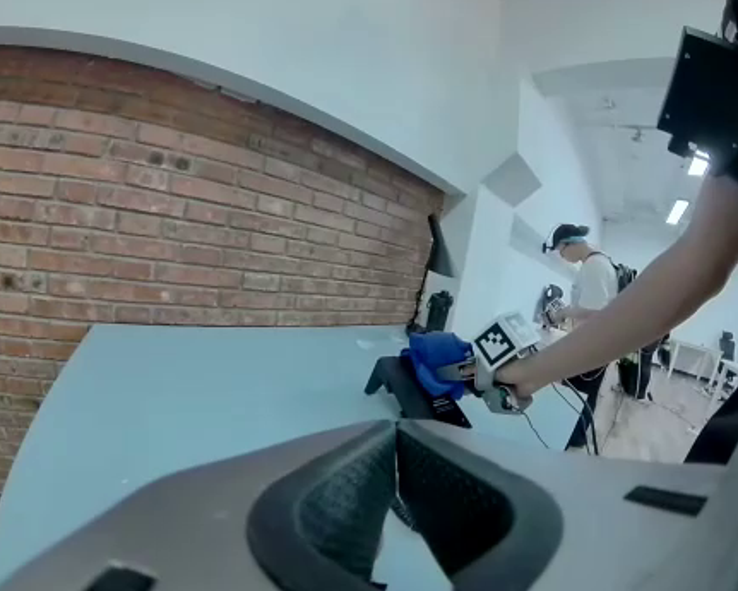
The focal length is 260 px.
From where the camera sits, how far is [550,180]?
172.8 centimetres

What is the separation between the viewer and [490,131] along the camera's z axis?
995mm

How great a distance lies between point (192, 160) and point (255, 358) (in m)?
0.55

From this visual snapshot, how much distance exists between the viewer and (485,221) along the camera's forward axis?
3.692 ft

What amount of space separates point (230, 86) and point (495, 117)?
1094 mm

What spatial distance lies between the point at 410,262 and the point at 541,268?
1981mm

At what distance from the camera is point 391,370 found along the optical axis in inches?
18.96

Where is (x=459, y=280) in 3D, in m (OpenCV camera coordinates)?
(0.407, -0.069, 1.114)

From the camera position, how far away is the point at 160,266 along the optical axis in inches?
23.73

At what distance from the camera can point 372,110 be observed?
2.320ft

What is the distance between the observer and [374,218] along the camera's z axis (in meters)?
0.98

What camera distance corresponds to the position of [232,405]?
0.42m

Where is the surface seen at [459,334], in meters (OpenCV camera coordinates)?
(0.433, 0.192, 1.185)

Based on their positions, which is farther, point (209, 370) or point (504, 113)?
point (504, 113)

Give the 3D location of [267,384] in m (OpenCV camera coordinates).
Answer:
(-0.212, 0.185, 0.514)

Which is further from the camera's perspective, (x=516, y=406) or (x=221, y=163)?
(x=221, y=163)

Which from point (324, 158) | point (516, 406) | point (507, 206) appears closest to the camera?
point (516, 406)

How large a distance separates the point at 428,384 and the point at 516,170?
1.08 meters

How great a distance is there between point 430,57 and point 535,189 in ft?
2.74

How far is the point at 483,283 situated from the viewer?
1.22 m

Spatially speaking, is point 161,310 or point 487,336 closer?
point 487,336

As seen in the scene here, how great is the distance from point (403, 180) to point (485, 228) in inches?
18.11

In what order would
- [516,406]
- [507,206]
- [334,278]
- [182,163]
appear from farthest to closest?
1. [507,206]
2. [334,278]
3. [182,163]
4. [516,406]
